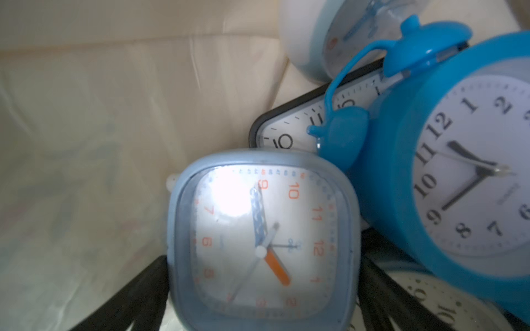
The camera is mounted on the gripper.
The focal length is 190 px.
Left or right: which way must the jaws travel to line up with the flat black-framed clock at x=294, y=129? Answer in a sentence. To grasp the flat black-framed clock at x=294, y=129, the jaws have to slide right.
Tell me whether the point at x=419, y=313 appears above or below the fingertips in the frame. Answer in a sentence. In the frame, the point at x=419, y=313 is below the fingertips.
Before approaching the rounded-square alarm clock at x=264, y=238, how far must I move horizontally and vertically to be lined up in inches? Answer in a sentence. Lining up the fingers on the rounded-square alarm clock at x=264, y=238 means moving them 0.0 inches right and 0.6 inches up.
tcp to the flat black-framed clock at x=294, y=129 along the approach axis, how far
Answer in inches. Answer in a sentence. Depth-wise, along the approach, the flat black-framed clock at x=294, y=129 lies in front of the fingers by 2.4 inches.
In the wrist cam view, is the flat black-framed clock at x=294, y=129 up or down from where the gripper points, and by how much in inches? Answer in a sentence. The gripper's vertical error to the flat black-framed clock at x=294, y=129, expressed in its own frame, is 2.0 inches up.
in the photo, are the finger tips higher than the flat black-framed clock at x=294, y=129 No.
